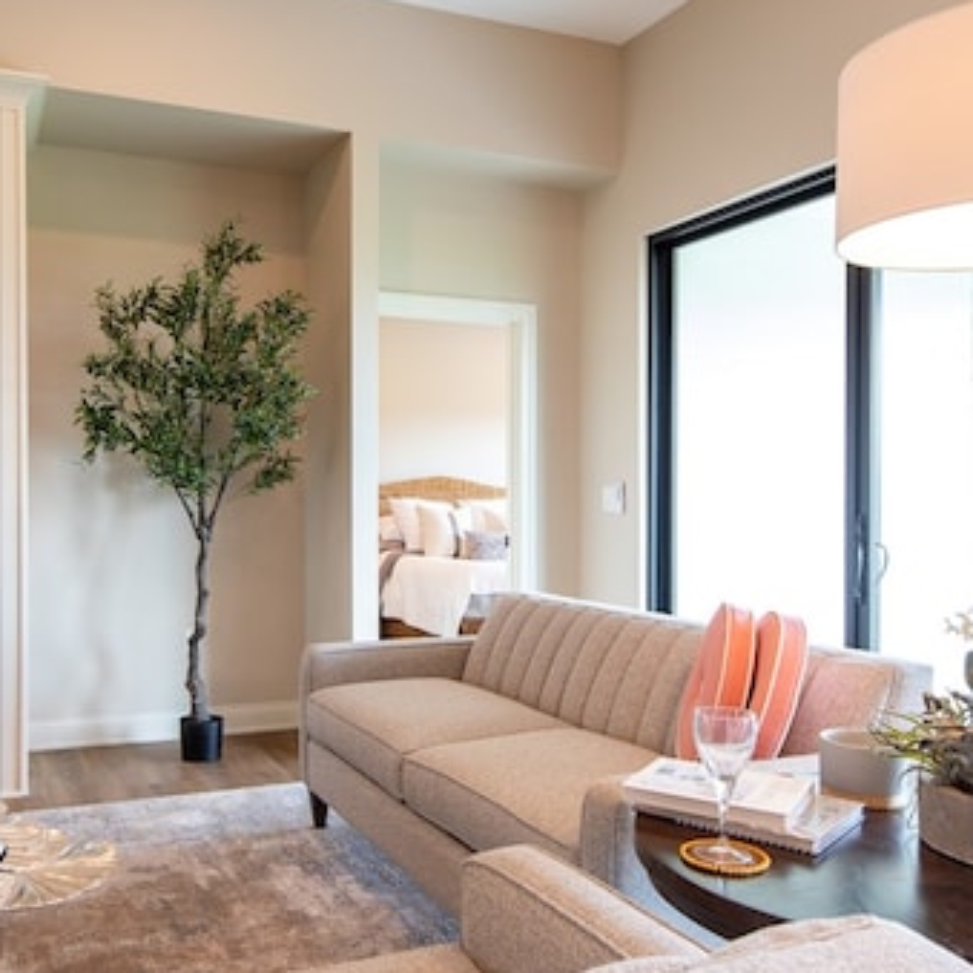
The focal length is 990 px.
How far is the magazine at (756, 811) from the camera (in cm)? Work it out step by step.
Edge pixels: (642, 767), (863, 821)
Actual size ≈ 36.1 cm
Apparent size = √((863 − 642)² + (821 − 767)²) = 228 px
Distance = focal length × actual size ÷ apparent size = 990 × 36.1 ÷ 228 = 156.8 cm
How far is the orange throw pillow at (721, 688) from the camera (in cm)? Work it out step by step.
Edge pixels: (743, 607), (694, 759)
Actual size ≈ 36.0 cm
Apparent size = √((743 − 694)² + (759 − 607)²) = 160 px
Distance = focal length × actual size ÷ apparent size = 990 × 36.0 ÷ 160 = 222.8 cm
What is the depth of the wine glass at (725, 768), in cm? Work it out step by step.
Edge pixels: (725, 707), (725, 874)
Actual size ≈ 24.8 cm
Apparent size = 874 − 707 = 167 px
Distance = focal length × actual size ÷ apparent size = 990 × 24.8 ÷ 167 = 147.0 cm
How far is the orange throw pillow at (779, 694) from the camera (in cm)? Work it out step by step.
Edge pixels: (784, 613), (772, 759)
Actual size ≈ 31.8 cm
Apparent size = √((784 − 772)² + (759 − 613)²) = 146 px
Distance = focal length × actual size ÷ apparent size = 990 × 31.8 ÷ 146 = 215.6 cm
